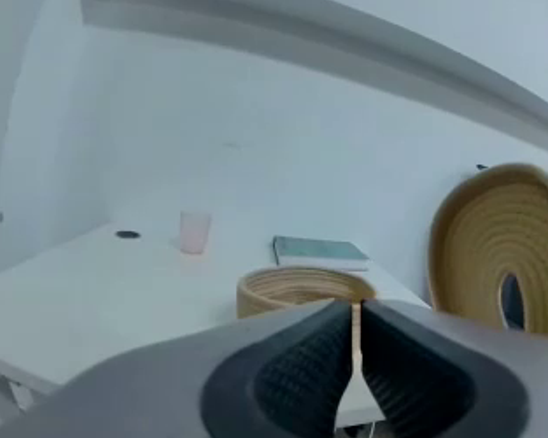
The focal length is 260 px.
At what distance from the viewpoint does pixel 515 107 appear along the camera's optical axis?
2.591ft

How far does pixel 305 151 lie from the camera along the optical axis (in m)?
0.795

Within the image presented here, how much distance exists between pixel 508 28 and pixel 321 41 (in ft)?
2.529

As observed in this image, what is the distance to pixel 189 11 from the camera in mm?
688

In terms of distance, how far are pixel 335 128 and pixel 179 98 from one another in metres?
0.486

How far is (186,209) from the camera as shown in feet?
2.668

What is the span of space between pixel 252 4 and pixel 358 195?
27.71 inches

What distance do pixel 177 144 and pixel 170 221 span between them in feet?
0.743

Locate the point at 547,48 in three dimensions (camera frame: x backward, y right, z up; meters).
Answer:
(-0.588, 1.167, 0.722)

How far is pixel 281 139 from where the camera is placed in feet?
2.576

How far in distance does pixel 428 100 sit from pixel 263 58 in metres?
0.606

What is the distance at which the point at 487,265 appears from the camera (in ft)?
0.587

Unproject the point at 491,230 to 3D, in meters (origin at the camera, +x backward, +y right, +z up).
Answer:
(-0.169, 0.172, -0.017)

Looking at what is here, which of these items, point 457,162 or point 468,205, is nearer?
point 468,205

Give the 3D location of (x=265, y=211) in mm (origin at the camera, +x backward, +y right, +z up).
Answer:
(-826, -27, 23)

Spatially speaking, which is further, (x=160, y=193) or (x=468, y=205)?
(x=160, y=193)

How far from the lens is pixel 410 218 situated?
2.825ft

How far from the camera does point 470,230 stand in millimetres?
188

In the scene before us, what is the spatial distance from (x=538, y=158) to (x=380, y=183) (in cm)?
93.5

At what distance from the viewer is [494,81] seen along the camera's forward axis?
679mm

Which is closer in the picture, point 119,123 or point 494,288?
point 494,288
